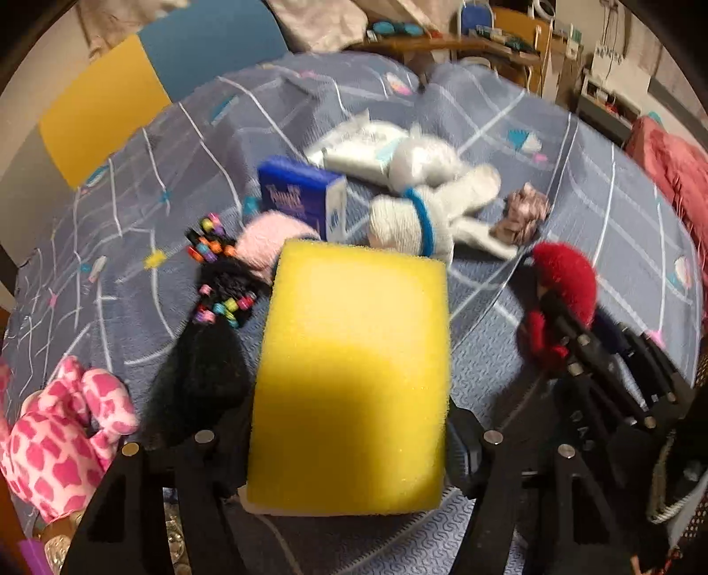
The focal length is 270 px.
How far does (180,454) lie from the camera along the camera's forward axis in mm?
62

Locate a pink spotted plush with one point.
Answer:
[58, 438]

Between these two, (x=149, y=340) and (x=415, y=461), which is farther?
(x=149, y=340)

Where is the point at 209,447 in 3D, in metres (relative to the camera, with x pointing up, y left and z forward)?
(-0.042, 0.042, 0.067)

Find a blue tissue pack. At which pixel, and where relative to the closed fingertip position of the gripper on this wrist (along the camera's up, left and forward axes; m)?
(301, 199), offset (0.110, 0.031, 0.045)

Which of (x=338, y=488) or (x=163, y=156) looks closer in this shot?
(x=338, y=488)

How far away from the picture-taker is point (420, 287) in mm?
103

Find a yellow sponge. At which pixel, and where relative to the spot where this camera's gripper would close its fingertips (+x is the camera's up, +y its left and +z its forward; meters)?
[354, 376], offset (0.013, -0.003, -0.042)

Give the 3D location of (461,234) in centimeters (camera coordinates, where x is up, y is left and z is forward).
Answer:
(4.8, -7.4, 16.1)

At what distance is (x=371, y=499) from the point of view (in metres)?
0.074

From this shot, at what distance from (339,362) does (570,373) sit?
0.336ft

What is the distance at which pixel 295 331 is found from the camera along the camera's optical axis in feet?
0.301

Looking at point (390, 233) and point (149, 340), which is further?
point (149, 340)

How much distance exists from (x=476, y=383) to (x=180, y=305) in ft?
0.729

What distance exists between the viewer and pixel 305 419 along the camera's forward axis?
82mm

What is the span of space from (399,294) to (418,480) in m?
0.068

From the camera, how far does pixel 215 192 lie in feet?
0.858

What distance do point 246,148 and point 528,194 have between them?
285mm

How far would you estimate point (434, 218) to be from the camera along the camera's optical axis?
146 mm

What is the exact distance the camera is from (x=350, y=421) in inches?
3.27
